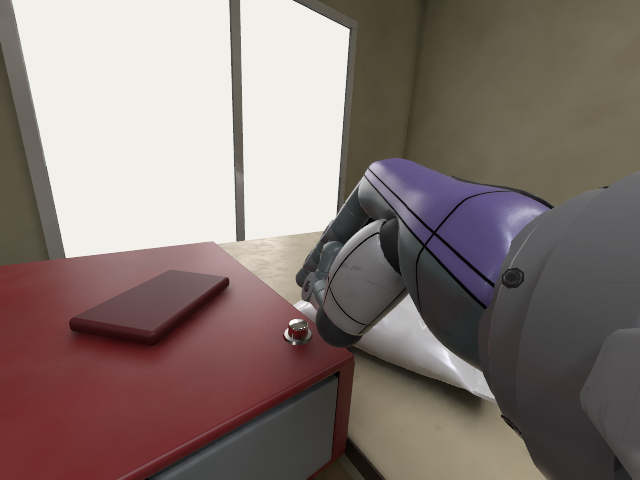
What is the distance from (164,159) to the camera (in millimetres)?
1391

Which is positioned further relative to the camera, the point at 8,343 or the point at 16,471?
the point at 8,343

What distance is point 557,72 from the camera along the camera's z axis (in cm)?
167.2

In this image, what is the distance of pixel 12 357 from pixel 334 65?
2188 mm

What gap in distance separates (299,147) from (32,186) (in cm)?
138.9

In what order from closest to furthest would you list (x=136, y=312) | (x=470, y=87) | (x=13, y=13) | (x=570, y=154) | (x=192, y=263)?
(x=136, y=312), (x=192, y=263), (x=13, y=13), (x=570, y=154), (x=470, y=87)

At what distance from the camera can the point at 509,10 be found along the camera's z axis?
182.6 centimetres

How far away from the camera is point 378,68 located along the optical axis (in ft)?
7.06

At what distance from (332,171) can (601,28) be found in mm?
1765

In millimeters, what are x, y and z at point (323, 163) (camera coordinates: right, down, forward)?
(27, -593, 2028)

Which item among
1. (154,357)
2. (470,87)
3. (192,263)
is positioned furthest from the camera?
(470,87)

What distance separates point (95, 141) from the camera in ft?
3.97

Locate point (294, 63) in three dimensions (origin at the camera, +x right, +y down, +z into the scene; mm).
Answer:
(-166, -1146, 1698)

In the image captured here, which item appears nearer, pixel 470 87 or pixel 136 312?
pixel 136 312

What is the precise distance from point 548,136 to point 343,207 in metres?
2.29

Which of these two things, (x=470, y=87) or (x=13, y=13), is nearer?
(x=13, y=13)

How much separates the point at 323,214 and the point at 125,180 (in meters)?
1.31

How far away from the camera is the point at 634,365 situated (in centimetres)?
2.2

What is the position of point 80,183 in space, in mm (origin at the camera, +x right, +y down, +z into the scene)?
(-1112, -262, 1214)

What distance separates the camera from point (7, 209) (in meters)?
1.10

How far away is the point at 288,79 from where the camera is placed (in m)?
1.70

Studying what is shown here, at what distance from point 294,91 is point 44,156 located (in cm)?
134.5

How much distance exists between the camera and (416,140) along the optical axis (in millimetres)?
2488
